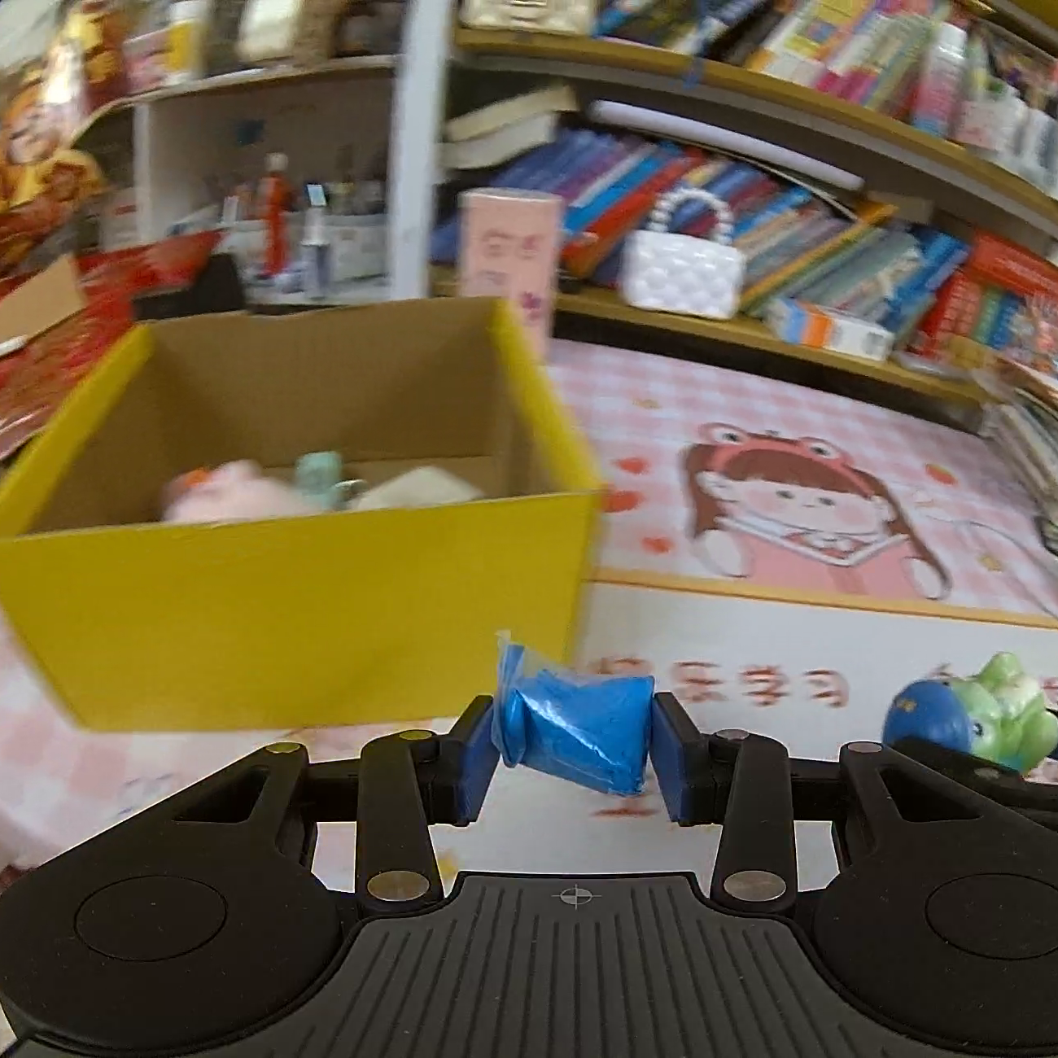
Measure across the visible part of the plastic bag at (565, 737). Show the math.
Actual size ≈ 2.6 cm
Edges: (555, 776), (582, 675)
Apparent size = √((582 − 555)² + (776 − 675)²) = 105 px
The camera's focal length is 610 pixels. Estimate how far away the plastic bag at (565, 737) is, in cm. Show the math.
Depth = focal length × actual size ÷ apparent size = 610 × 2.6 ÷ 105 = 15.1 cm
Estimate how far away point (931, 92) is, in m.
0.437
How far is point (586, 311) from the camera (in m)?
0.616
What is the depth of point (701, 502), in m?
0.415
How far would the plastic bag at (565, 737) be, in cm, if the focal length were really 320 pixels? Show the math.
Depth = focal length × actual size ÷ apparent size = 320 × 2.6 ÷ 105 = 7.9 cm
